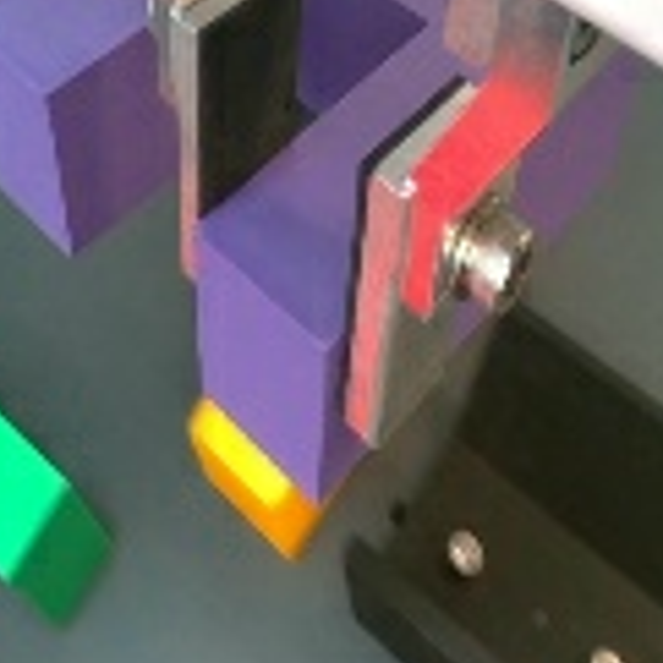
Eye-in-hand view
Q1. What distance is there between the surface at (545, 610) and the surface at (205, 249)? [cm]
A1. 17 centimeters

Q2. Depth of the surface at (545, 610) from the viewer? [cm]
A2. Maybe 27 centimeters.

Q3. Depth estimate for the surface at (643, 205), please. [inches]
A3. The camera is 13 inches from the surface at (643, 205).

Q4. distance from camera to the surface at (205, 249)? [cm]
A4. Close to 15 centimeters.

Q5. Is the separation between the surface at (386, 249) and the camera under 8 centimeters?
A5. No

